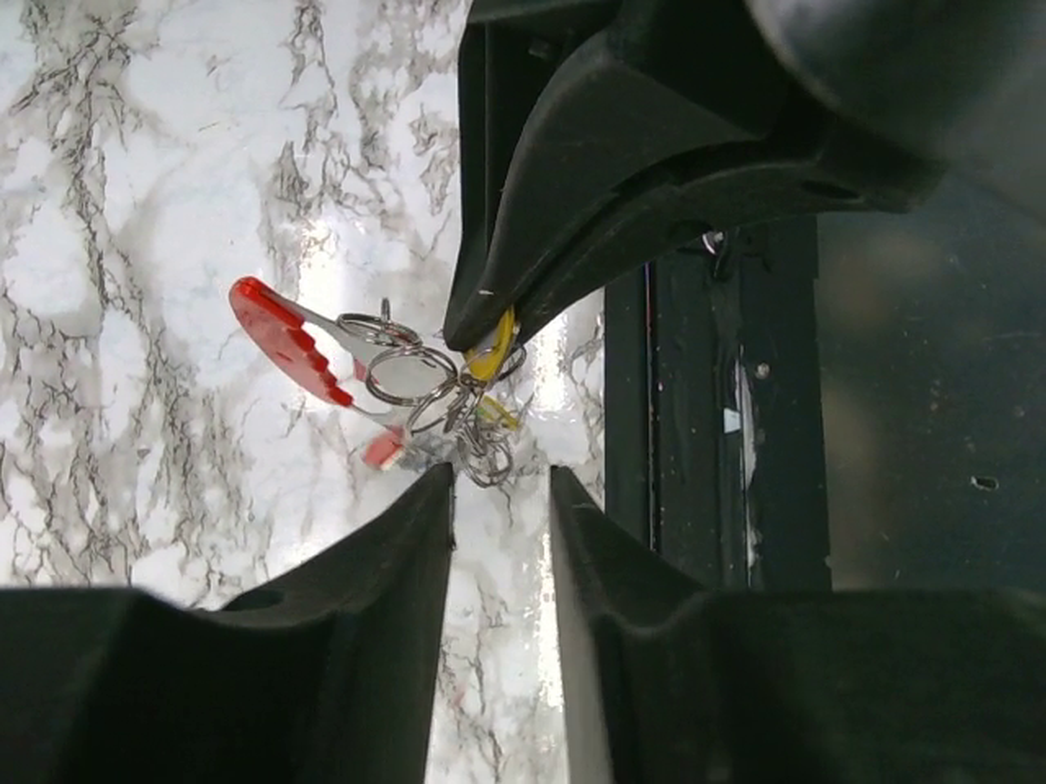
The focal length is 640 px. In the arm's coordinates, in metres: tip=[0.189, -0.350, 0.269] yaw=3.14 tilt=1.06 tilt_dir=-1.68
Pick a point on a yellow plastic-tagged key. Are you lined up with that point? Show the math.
Yellow plastic-tagged key: at (484, 360)
Spot straight below the gripper: (438, 502)
Gap right in the picture ≈ -0.003 m
Gap up in the picture ≈ 0.030 m
Picture right, in the arm's axes = (cos(yaw), sin(yaw)) = (cos(3.14), sin(3.14)) = (-1.000, 0.002)
Picture up, in the arm's axes = (-sin(yaw), cos(yaw)) = (-0.002, -1.000)
Move = gap right × picture right + gap up × picture up = -0.003 × (-1.000, 0.002) + 0.030 × (-0.002, -1.000) = (0.003, -0.030) m
New position = tip + move = (0.189, -0.350) + (0.003, -0.030) = (0.192, -0.380) m
Length of the move = √(0.003² + (-0.030)²) = 0.030 m
Lined up (within 0.02 m)? 0.030 ≥ 0.02, so no
